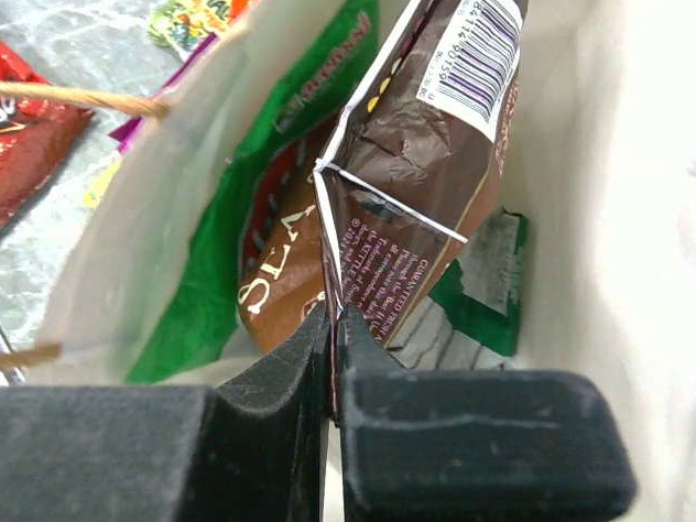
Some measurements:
**Which is farther away in this picture, the brown pouch located at x=424, y=185 or the green packet located at x=205, y=284?**
The green packet

**How far from the camera would you say the surface at x=112, y=428 is?**
1.3 in

**Can you tell how far the surface at x=416, y=297 is from the camera?**
5.9 in

**What distance separates the surface at x=221, y=169 from the camera?**
6.0 in

**Could you check if the surface at x=468, y=158 is closer to the camera than 2.9 in? (Y/N)**
N

**Give the depth of the surface at x=274, y=392 relative to the camera.**
2.9 in

